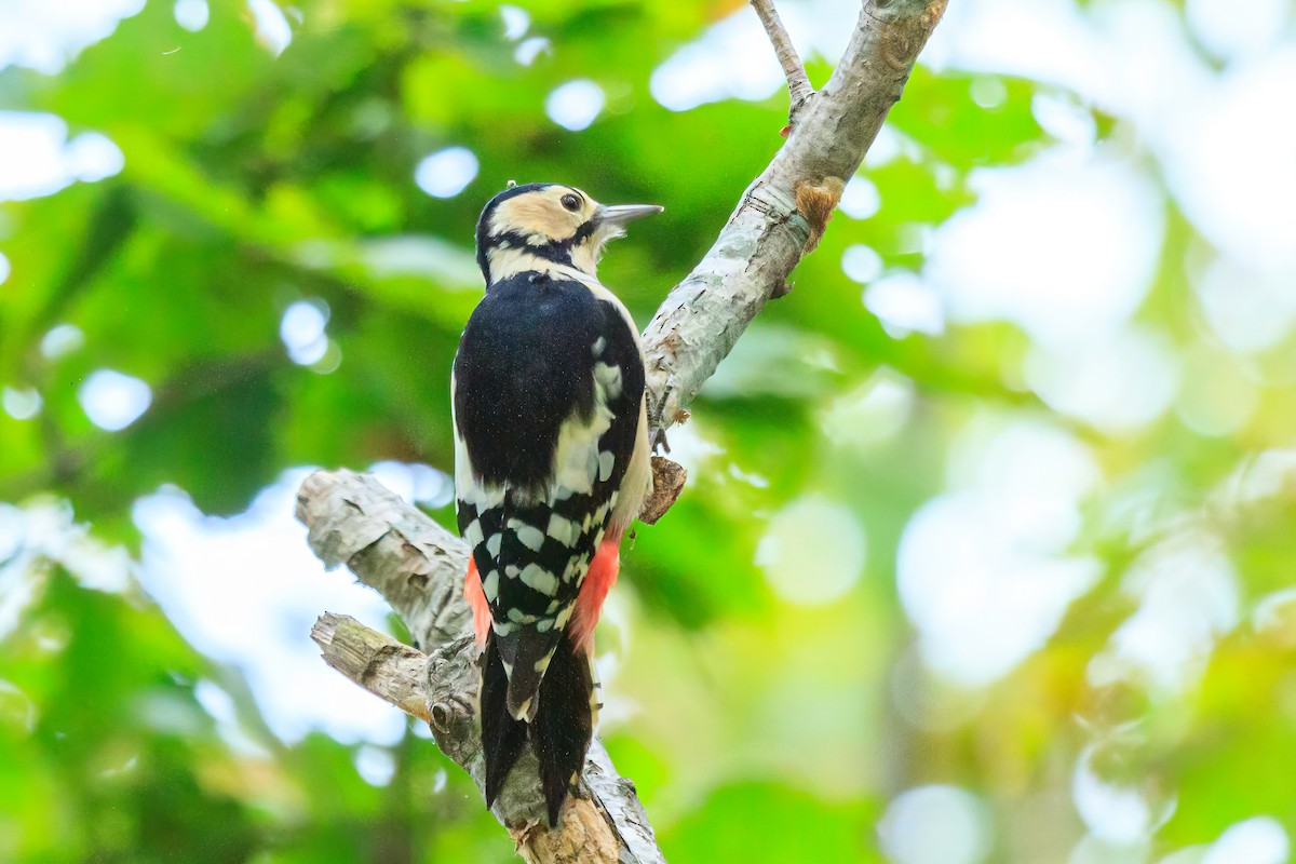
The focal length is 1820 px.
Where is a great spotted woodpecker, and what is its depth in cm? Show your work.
Position in the image: (544, 468)
Opposite edges: (550, 820), (555, 188)
Size in pixels = √((555 - 550)² + (820 - 188)²) = 632 px
Physical size ≈ 21.5 cm
Depth = focal length · physical size / size in pixels = 1820 · 21.5 / 632 = 61.9 cm
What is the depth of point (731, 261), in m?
0.654
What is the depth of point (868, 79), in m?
0.656
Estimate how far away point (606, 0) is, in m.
0.838
